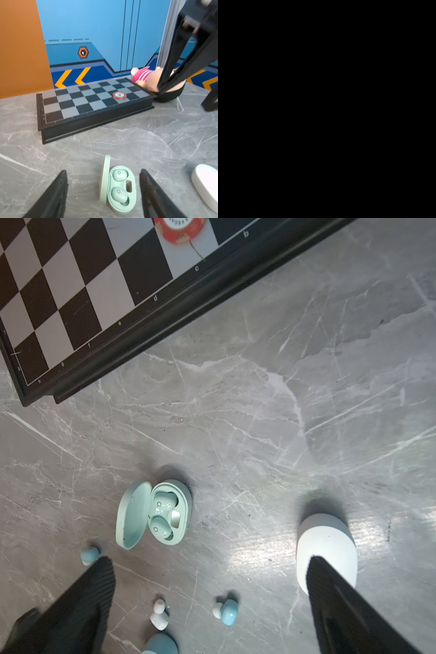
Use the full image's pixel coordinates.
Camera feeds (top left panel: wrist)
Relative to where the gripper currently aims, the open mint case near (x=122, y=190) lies 1.0 inches right and 3.1 inches down.
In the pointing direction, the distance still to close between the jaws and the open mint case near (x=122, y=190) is 1.5 inches.
